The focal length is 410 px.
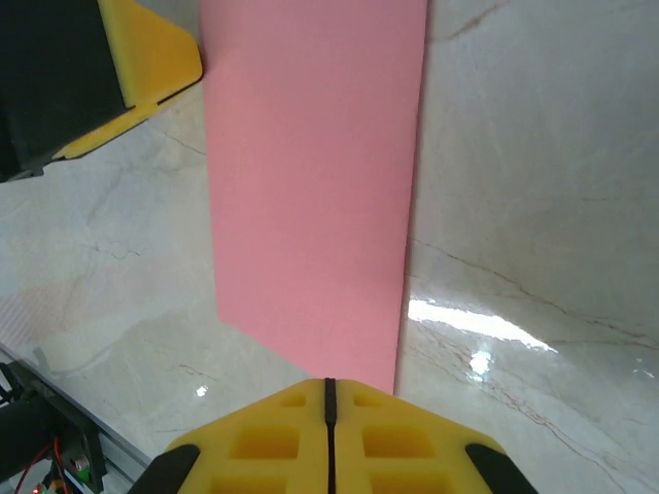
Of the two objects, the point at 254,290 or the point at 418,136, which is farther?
the point at 254,290

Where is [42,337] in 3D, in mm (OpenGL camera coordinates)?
(-262, -82, -372)

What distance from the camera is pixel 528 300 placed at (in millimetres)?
105

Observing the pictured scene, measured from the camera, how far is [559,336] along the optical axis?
0.10 m

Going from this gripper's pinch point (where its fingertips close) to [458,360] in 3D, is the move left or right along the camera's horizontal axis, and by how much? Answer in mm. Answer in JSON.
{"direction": "right", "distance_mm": 39}

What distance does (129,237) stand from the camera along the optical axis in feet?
0.75

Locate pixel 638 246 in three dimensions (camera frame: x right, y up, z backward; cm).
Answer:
(7.0, 0.0, -8.9)

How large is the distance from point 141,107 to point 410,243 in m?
0.10

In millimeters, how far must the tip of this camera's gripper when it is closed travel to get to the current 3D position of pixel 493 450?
41

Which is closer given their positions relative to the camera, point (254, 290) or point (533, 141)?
point (533, 141)

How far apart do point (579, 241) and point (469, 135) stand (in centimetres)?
3.7

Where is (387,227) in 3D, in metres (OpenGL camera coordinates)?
(0.020, 0.006, -0.126)

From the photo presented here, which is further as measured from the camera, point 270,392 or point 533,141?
point 270,392

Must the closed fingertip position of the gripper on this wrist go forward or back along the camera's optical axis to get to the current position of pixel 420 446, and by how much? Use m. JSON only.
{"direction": "back", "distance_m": 0.026}

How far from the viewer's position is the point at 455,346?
0.398 feet

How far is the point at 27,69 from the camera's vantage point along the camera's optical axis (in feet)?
0.38

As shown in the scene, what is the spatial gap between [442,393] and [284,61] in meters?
0.12

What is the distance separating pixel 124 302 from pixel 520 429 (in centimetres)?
22.7

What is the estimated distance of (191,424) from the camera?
23.5cm

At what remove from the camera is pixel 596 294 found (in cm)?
9.6

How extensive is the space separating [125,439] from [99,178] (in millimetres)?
205

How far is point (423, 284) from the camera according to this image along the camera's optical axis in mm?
123

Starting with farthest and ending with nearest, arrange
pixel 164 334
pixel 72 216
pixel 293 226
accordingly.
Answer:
pixel 72 216 → pixel 164 334 → pixel 293 226

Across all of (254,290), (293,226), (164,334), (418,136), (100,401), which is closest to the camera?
(418,136)

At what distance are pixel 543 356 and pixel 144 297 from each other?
0.21m

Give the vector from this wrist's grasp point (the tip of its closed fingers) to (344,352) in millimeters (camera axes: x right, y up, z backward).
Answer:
(6, -3, -56)

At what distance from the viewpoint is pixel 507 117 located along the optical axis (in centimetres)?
9.9
